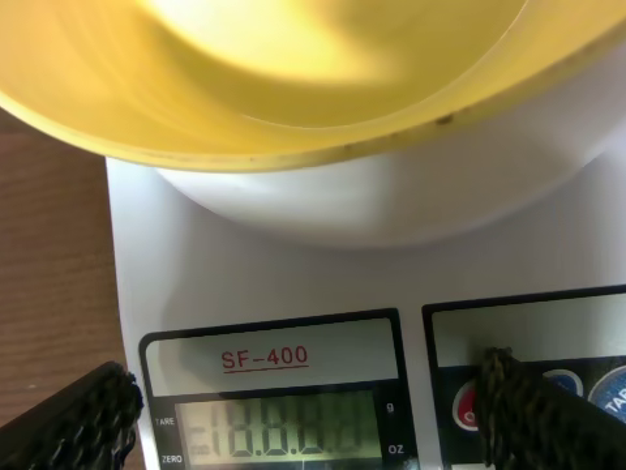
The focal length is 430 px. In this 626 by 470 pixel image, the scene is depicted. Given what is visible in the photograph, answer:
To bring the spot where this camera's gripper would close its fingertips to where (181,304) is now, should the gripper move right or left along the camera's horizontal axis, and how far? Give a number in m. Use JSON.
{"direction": "left", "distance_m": 0.031}

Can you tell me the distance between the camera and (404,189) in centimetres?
9.3

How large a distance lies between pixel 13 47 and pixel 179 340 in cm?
7.4

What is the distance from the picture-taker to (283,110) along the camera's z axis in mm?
90

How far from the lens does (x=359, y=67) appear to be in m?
0.088

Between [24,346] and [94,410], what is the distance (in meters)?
0.087

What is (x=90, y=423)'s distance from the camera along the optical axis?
0.077 meters

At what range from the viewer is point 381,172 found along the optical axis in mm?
92

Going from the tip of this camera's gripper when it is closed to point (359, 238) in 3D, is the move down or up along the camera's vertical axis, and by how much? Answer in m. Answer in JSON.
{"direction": "up", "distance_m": 0.033}

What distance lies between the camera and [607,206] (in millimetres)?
92

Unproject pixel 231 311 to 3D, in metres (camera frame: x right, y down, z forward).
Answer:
(-0.021, 0.019, 0.107)

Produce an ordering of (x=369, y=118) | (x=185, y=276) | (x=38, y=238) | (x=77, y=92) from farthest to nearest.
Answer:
(x=38, y=238), (x=185, y=276), (x=369, y=118), (x=77, y=92)

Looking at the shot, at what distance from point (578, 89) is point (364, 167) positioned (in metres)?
0.046

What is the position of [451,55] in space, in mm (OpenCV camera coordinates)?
(27, -35, 84)

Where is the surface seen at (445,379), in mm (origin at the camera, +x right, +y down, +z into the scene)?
(31, 34, 99)

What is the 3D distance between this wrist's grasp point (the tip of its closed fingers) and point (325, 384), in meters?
0.011

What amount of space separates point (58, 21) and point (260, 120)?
0.040 metres

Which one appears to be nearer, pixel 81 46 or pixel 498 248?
pixel 81 46

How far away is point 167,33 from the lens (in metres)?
0.093

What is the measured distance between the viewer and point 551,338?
94 mm

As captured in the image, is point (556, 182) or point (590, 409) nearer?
point (590, 409)

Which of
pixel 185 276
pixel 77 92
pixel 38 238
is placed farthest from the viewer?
pixel 38 238

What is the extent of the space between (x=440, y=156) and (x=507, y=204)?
19mm

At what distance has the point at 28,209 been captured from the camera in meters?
0.145

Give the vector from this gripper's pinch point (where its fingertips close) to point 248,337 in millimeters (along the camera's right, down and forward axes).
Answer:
(-14, -8, 11)

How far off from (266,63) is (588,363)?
0.096 meters

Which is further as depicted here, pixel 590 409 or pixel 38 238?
pixel 38 238
